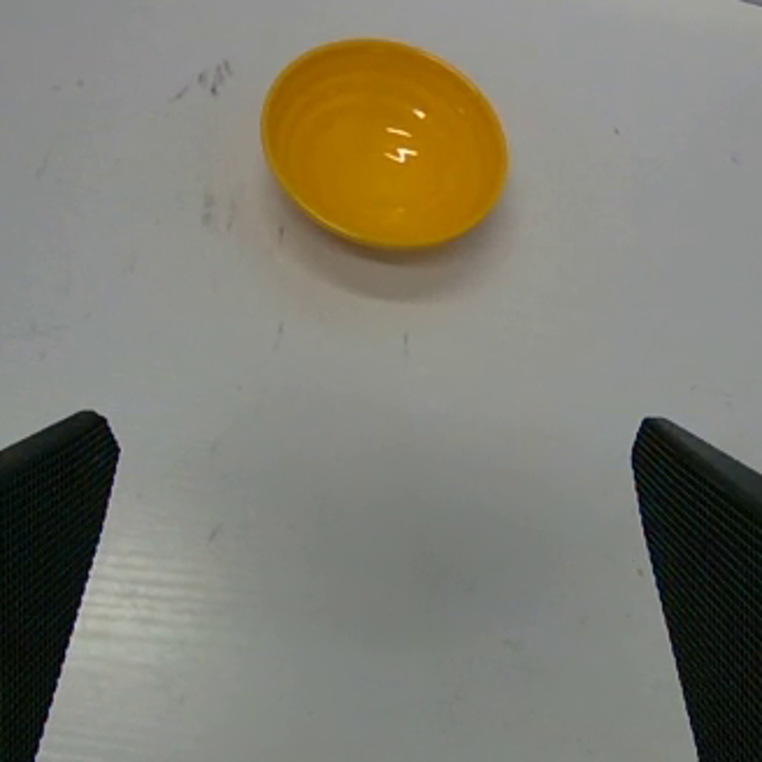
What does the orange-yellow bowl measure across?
12.7 centimetres
